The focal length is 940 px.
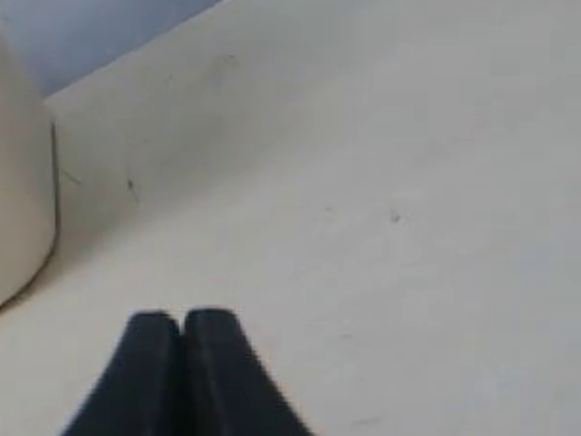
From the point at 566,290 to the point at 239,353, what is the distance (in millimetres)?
276

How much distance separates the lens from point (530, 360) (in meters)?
0.343

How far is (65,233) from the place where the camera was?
0.540 meters

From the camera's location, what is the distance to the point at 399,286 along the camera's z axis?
1.295 ft

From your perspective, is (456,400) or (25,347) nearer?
(456,400)

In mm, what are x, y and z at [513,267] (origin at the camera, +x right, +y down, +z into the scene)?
(84, 18, 377)

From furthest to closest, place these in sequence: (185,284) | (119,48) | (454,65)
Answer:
(119,48) → (454,65) → (185,284)

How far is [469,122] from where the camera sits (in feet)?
1.484

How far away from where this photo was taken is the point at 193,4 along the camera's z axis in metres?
0.824

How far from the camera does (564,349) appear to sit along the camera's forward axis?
341 mm

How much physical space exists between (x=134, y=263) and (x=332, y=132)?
0.125 metres

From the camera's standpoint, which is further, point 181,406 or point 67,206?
point 67,206

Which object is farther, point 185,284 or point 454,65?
point 454,65

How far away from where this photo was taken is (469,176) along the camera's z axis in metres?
0.426

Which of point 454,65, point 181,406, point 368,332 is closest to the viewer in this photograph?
point 181,406

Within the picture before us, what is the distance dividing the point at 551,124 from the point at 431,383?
5.49 inches

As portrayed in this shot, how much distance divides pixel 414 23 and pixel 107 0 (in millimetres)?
362

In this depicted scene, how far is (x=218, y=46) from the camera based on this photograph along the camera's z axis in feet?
2.084

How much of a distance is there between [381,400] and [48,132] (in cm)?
35.7

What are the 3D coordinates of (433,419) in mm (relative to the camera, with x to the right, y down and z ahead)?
(48, 69, 342)

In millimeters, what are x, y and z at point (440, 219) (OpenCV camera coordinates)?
(63, 0, 412)

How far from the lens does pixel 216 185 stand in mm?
508

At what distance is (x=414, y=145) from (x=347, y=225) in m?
0.055
